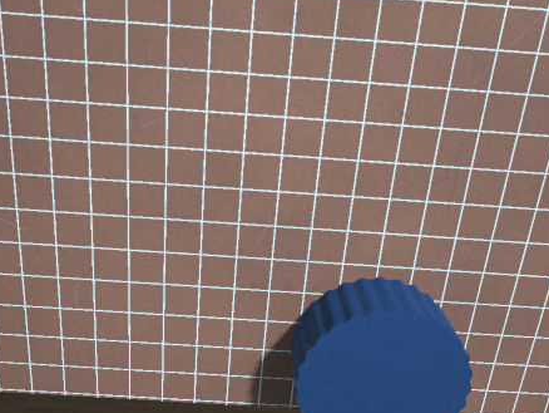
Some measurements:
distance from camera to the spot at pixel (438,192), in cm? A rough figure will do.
15 cm or so.
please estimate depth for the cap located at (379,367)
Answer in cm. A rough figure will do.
I'd say 15 cm.
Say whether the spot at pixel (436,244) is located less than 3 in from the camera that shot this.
no
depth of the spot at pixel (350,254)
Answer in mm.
Roughly 157 mm from the viewpoint.
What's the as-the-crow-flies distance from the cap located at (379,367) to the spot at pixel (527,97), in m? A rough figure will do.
Straight line: 0.08 m.
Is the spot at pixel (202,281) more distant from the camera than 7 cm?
yes
